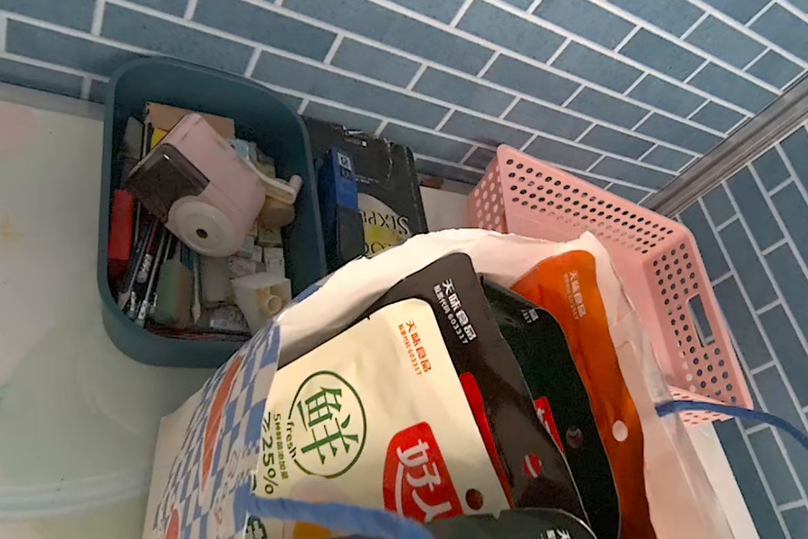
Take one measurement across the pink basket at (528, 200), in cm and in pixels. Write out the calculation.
Real size ≈ 40.1 cm
Edges: (496, 156), (739, 361)
Apparent size = √((739 - 496)² + (361 - 156)²) = 318 px
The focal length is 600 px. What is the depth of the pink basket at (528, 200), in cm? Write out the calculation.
Distance = focal length × real size / apparent size = 600 × 40.1 / 318 = 75.7 cm
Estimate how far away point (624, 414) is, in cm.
26.6
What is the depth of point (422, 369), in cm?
26.0
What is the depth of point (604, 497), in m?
0.251
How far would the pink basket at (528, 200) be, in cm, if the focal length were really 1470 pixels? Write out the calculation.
Distance = focal length × real size / apparent size = 1470 × 40.1 / 318 = 185.4 cm
